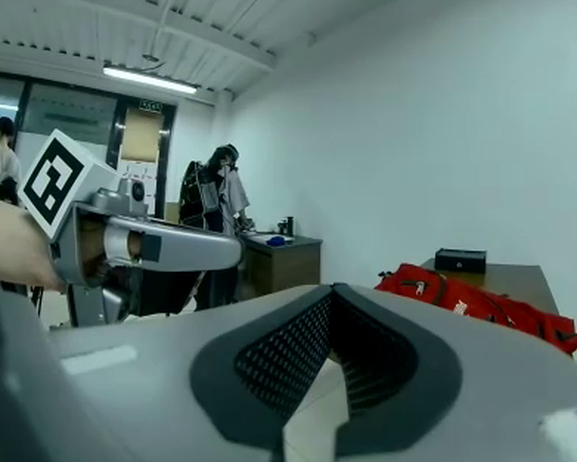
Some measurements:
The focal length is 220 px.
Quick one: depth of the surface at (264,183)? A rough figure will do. I'd estimate 2.6 metres.
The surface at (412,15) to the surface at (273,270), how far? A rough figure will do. Just about 2.2 metres.
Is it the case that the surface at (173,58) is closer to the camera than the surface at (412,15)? No.
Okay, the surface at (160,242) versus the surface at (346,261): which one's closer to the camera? Looks like the surface at (160,242).
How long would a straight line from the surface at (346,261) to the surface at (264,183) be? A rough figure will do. Approximately 1.4 metres.
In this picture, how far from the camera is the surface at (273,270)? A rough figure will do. It's 1.7 metres away.
